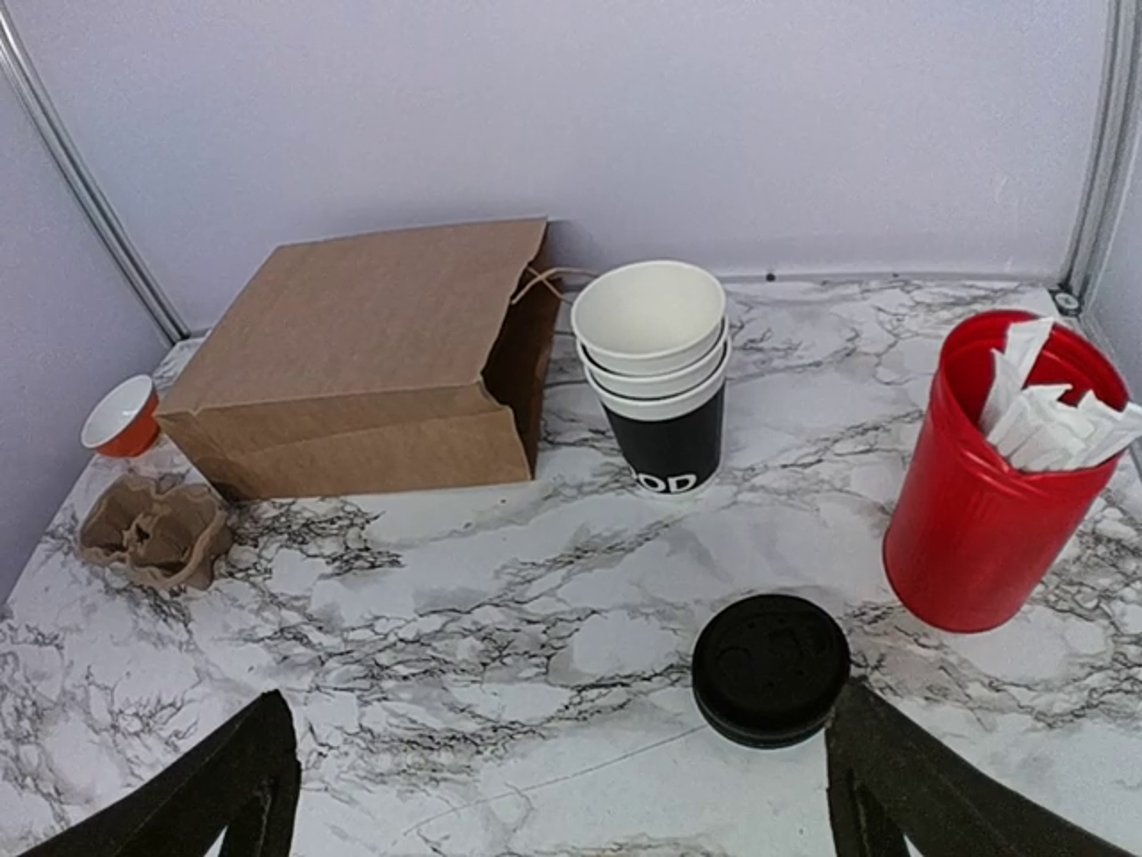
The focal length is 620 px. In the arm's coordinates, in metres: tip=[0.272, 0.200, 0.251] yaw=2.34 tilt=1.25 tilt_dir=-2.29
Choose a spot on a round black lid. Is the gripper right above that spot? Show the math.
Round black lid: at (771, 668)
Spot straight below the gripper: (675, 849)
Gap right in the picture ≈ 0.062 m
Gap up in the picture ≈ 0.085 m
Picture right, in the arm's axes = (cos(yaw), sin(yaw)) = (cos(2.34), sin(2.34)) = (-0.696, 0.718)
Picture up, in the arm's axes = (-sin(yaw), cos(yaw)) = (-0.718, -0.696)
Move = gap right × picture right + gap up × picture up = 0.062 × (-0.696, 0.718) + 0.085 × (-0.718, -0.696) = (-0.104, -0.015) m
Goal = tip + move = (0.272, 0.200) + (-0.104, -0.015) = (0.168, 0.185) m
Length of the move = √((-0.104)² + (-0.015)²) = 0.105 m
Lined up (within 0.02 m)? 0.105 ≥ 0.02, so no
